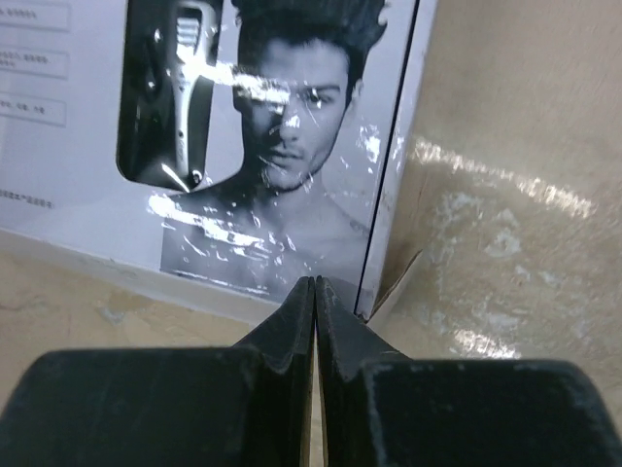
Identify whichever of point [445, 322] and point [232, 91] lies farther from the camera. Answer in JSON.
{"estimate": "point [445, 322]"}

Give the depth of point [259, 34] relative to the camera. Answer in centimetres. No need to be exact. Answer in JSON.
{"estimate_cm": 14}

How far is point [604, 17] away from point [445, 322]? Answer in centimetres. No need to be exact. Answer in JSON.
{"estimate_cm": 16}

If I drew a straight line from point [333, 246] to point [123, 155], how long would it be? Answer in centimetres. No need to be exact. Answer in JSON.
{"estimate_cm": 10}

